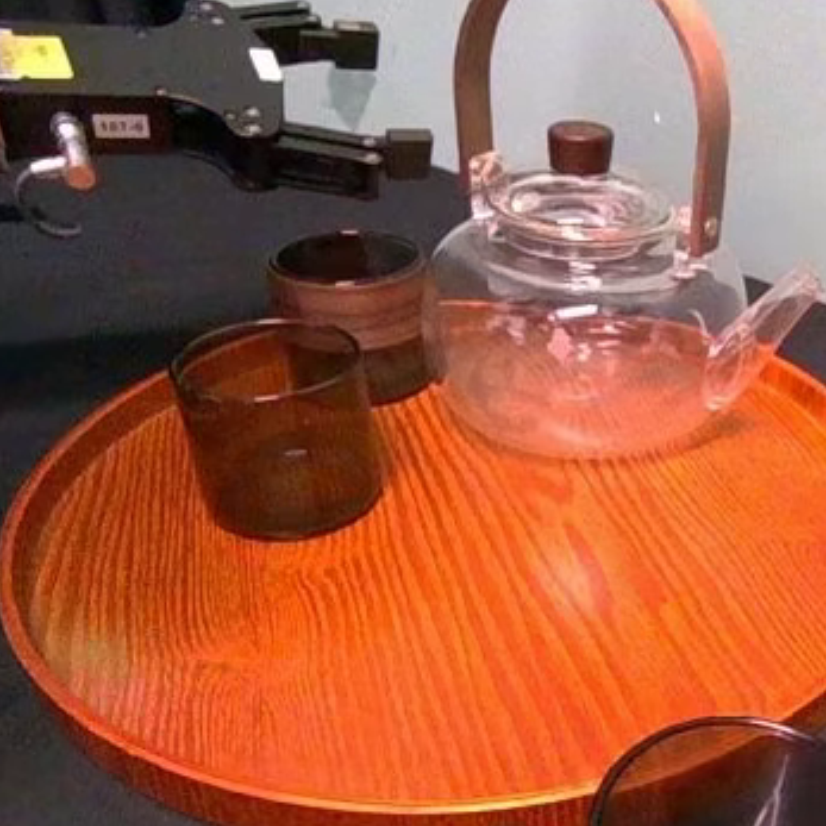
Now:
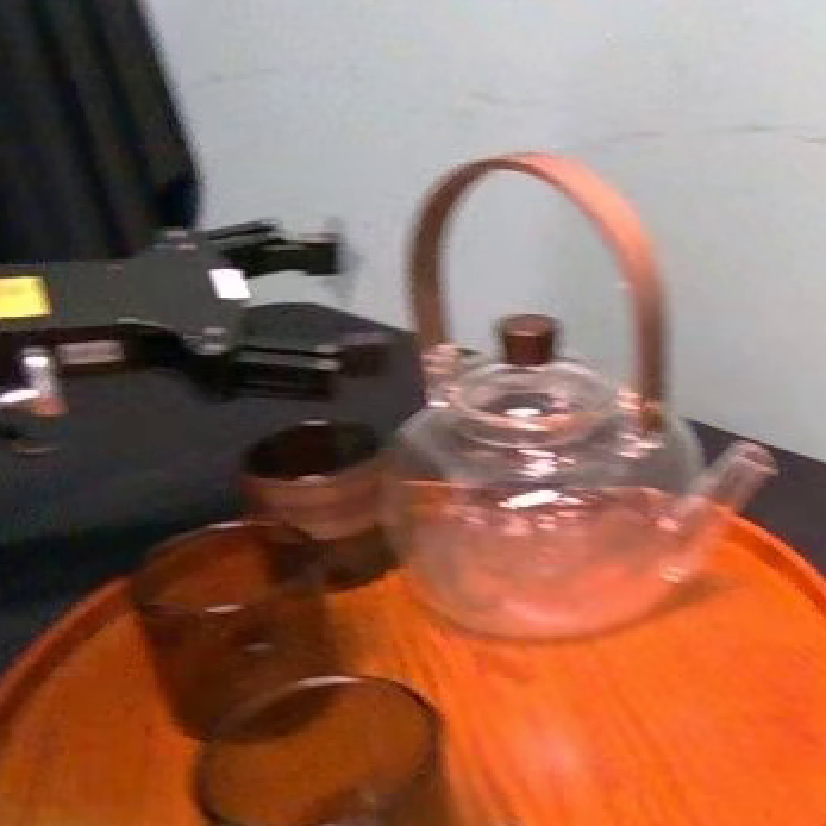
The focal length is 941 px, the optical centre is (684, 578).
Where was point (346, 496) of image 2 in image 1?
[385, 304]
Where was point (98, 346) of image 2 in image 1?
[131, 120]
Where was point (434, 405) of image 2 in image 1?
[478, 215]
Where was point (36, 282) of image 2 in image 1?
[62, 42]
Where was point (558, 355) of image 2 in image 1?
[606, 169]
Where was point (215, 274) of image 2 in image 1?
[252, 53]
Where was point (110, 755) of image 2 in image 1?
[152, 544]
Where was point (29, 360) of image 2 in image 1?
[61, 127]
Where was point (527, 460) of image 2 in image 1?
[574, 274]
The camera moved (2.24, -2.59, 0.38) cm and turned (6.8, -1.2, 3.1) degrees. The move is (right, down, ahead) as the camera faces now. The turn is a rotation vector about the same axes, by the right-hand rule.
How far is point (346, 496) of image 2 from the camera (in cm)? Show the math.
In image 1: (385, 304)
Lens distortion: small
Without the rotation = (385, 304) rotated by (-6.8, 1.2, -3.1) degrees = (403, 438)
Disparity in y = 438 − 496 = -58 px
Pixels from centre = 438 − 578 = -140 px
Depth = (focal length × move down − pixels from centre × move ahead) / disparity = (941 × (-2.59) − (-140) × 0.38) / (-58) = (-2437.19 − (-53.2)) / (-58) = -2383.99 / (-58) = 41.1 cm
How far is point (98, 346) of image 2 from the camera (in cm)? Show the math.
In image 1: (131, 120)
Lens distortion: small
Without the rotation = (131, 120) rotated by (-6.8, 1.2, -3.1) degrees = (162, 283)
Disparity in x = 162 − 98 = 64 px
Pixels from centre = 162 − 684 = -522 px
Depth = (focal length × move right − pixels from centre × move ahead) / disparity = (941 × 2.24 − (-522) × 0.38) / 64 = (2107.84 − (-198.36)) / 64 = 2306.2 / 64 = 36.0 cm
